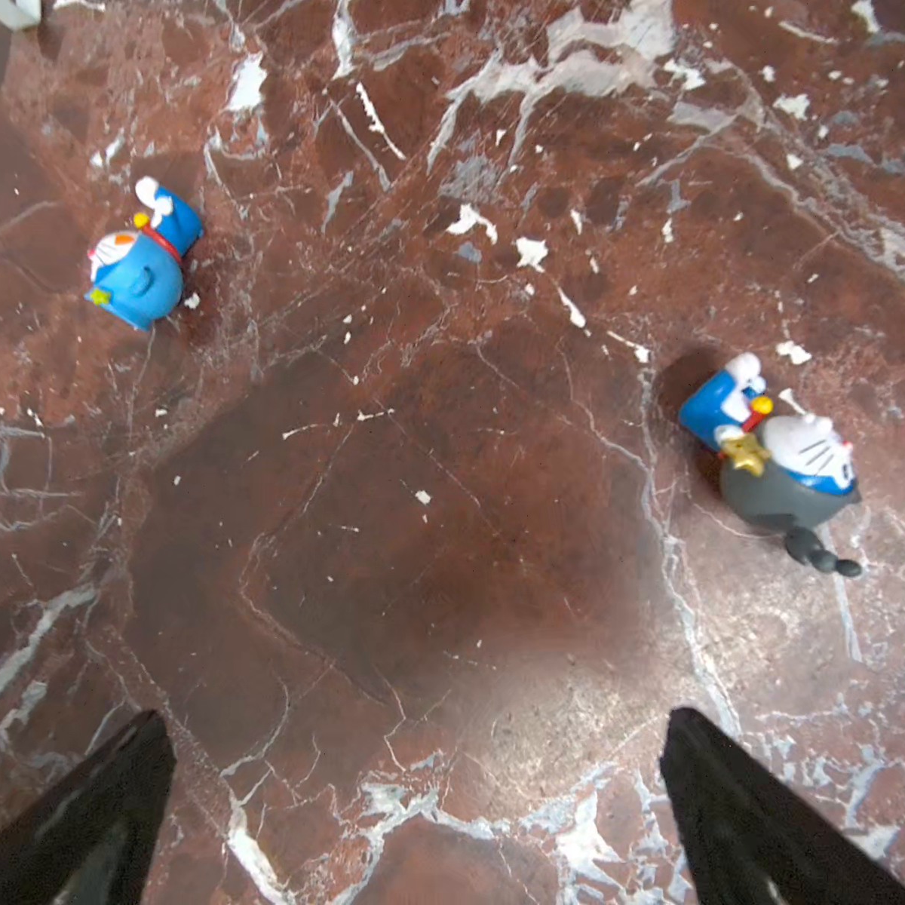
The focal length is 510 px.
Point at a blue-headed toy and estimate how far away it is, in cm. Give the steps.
Pixel: (134, 256)
Edges: (110, 311), (184, 203)
Apparent size = √((184 - 110)² + (311 - 203)²) = 131 px
Real size ≈ 4.4 cm
Depth = focal length · real size / apparent size = 510 · 4.4 / 131 = 17.1 cm
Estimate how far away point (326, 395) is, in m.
0.182
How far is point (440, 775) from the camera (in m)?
0.170
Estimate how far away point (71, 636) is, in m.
0.208
